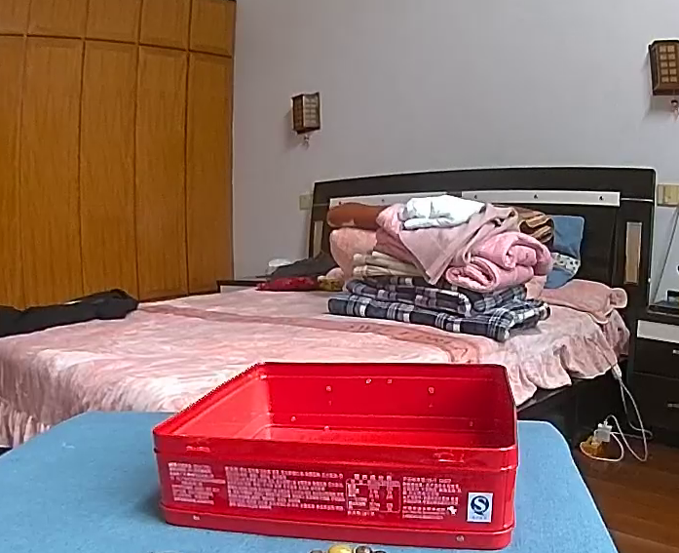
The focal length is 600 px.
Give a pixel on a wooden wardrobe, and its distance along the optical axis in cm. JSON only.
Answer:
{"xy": [33, 175], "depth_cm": 315.7}

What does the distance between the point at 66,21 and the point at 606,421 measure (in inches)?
142.40

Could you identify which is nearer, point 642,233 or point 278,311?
point 278,311

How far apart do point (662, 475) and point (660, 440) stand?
0.935 ft

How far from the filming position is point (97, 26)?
3.386m

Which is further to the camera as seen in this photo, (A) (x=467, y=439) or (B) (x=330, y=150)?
(B) (x=330, y=150)

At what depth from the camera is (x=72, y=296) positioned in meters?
3.364

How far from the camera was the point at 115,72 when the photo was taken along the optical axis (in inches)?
137.98

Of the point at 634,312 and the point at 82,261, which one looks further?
the point at 82,261

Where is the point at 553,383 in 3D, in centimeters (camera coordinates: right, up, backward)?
(64.7, -30.7, -171.0)

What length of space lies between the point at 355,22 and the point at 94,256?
2066mm

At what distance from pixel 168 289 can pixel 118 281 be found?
37.4 centimetres

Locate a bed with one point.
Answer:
(227,349)

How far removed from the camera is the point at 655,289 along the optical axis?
7.492 feet

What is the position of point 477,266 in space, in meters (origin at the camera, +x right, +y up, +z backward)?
(0.360, 0.032, -1.554)

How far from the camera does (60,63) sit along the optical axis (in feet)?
10.596

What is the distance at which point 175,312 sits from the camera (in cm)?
214.9

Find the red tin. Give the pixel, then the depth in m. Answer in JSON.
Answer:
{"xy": [335, 454], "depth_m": 0.354}

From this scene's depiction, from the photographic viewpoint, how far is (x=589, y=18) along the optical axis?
7.981 ft

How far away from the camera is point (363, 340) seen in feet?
4.611
